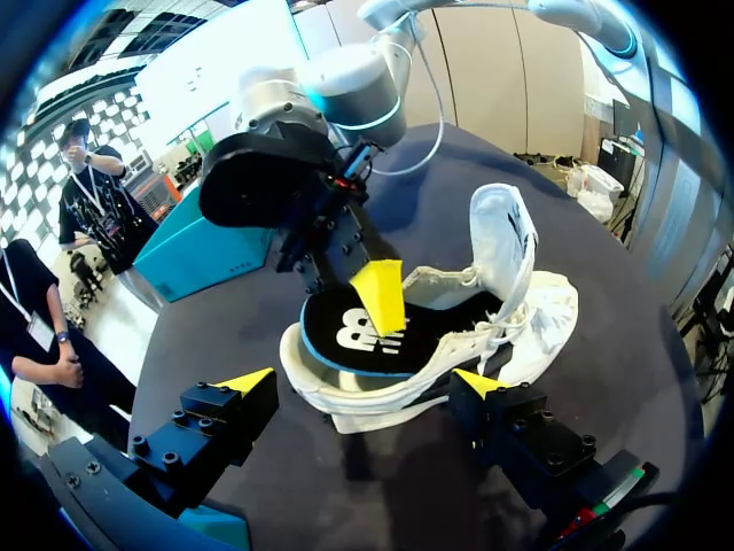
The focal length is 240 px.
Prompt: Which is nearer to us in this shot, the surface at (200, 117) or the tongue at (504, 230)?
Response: The tongue at (504, 230)

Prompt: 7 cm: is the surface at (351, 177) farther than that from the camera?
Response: Yes

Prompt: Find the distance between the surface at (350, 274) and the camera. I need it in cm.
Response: About 14.1 cm

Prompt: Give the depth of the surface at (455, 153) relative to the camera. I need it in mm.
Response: About 566 mm

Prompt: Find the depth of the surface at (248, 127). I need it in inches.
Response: About 6.6 in

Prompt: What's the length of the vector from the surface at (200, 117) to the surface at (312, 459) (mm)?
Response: About 1661 mm

